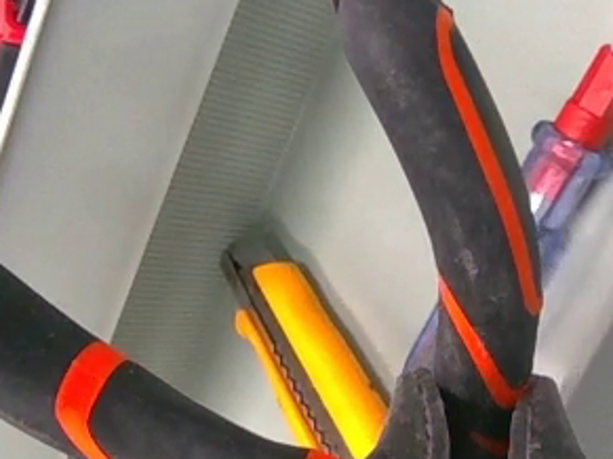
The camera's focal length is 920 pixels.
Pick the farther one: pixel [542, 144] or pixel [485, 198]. Probably pixel [542, 144].
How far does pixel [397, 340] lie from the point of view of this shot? That's 262mm.
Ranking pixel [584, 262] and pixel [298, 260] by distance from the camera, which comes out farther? Pixel [298, 260] is more distant.
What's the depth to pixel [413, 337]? It's 257mm away.
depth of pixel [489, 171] About 121mm.
